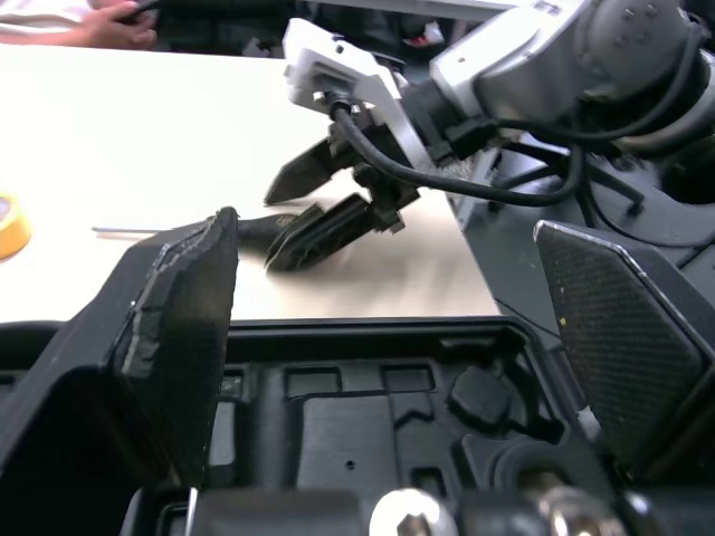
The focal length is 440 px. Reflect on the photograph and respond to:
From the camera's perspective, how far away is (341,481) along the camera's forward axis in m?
0.18

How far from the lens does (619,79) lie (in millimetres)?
229

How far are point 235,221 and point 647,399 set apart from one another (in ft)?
0.28

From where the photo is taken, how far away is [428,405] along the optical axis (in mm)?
219

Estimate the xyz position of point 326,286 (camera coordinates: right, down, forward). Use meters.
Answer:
(-0.019, 0.013, 0.279)

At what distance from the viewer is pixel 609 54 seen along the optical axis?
22.0 centimetres

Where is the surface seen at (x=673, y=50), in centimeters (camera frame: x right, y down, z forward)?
(16.3, -11.1, 22.4)

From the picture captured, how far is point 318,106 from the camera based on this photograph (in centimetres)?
23.9

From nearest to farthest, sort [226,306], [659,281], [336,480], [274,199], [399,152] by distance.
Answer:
[659,281] → [226,306] → [336,480] → [399,152] → [274,199]

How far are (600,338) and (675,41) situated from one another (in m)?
0.23

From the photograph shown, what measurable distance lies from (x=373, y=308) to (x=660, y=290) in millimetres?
209

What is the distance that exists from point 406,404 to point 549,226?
14.6 cm

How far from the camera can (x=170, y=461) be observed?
0.07 m

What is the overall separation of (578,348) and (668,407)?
23 mm

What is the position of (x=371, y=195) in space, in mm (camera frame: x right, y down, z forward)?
(8, -43, 268)

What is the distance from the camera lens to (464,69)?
23.8 centimetres

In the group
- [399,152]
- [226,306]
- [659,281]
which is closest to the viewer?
[659,281]

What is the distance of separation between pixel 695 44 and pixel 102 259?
1.185 ft

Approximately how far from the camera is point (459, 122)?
0.826 feet

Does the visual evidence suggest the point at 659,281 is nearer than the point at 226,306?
Yes

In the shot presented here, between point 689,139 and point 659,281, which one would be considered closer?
point 659,281

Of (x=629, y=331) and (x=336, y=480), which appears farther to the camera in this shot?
(x=336, y=480)

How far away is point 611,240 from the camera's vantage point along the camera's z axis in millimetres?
77
